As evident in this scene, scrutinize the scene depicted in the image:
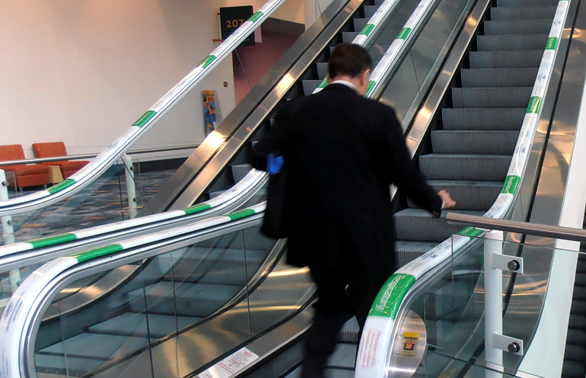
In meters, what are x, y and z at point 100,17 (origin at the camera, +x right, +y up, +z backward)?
(-3.80, 3.40, -11.55)

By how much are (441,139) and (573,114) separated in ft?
3.69

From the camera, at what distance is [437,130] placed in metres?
5.46

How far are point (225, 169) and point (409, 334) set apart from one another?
359 centimetres

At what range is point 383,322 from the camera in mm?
1835

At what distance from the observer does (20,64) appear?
10.0 metres

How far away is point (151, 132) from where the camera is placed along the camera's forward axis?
199 inches

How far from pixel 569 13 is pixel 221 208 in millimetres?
4327

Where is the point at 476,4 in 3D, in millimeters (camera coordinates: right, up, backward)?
(2228, 2237, -7070)

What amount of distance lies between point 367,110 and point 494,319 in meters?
1.10

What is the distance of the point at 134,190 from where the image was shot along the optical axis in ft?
15.7

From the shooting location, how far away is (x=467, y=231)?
243cm

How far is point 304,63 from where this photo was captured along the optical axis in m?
6.66

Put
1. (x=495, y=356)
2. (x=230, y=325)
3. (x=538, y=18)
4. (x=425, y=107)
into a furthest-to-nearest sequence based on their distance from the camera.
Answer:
(x=538, y=18), (x=425, y=107), (x=230, y=325), (x=495, y=356)

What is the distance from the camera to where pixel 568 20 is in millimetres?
5953

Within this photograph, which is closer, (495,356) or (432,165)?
(495,356)

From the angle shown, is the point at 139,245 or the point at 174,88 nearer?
the point at 139,245

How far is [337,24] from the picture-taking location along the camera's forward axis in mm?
7430

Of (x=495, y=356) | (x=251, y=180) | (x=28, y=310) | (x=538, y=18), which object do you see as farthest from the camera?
(x=538, y=18)

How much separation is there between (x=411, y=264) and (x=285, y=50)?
5.22 metres

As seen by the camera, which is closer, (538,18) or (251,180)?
(251,180)

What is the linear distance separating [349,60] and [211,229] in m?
1.29

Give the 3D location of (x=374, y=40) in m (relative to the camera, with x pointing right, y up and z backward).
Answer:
(0.88, 1.61, -6.32)
